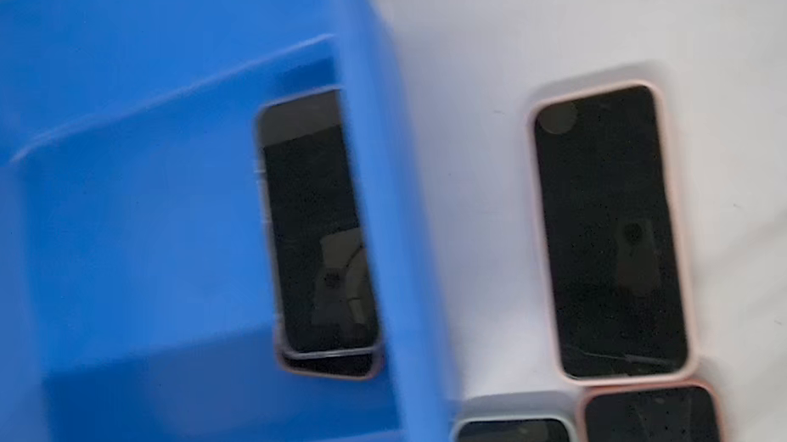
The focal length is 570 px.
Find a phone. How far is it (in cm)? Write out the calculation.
Position in the image: (597, 133)
Endpoints: (544, 244), (673, 227)
Size in pixels = √((673 − 544)² + (244 − 227)²) = 130 px
Real size ≈ 6.8 cm
Depth = focal length × real size / size in pixels = 570 × 6.8 / 130 = 29.8 cm
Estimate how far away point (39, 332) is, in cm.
44.2
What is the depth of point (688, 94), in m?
0.306
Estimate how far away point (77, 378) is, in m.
0.430
